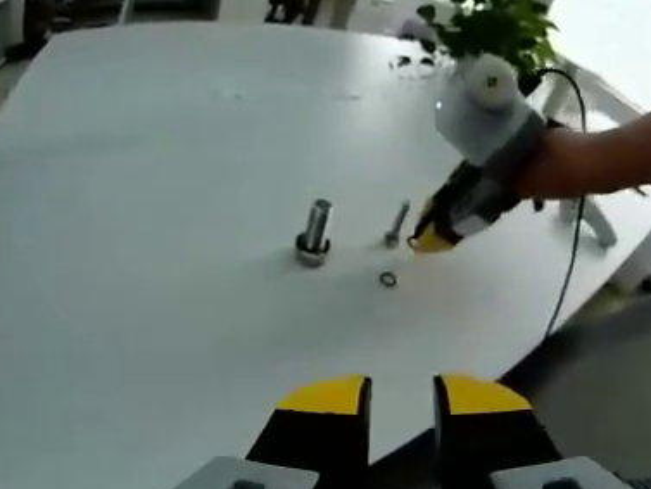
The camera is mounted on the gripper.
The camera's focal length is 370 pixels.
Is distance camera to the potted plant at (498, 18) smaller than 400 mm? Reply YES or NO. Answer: NO.
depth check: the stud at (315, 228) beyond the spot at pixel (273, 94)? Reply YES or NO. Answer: NO.
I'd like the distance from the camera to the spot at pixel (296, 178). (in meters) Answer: About 0.465 m.
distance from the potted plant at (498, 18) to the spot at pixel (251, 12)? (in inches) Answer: Estimated: 95.5 in.
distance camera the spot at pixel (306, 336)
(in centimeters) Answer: It's 31.0 cm away.
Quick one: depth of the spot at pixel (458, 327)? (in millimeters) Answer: About 343 mm from the camera.
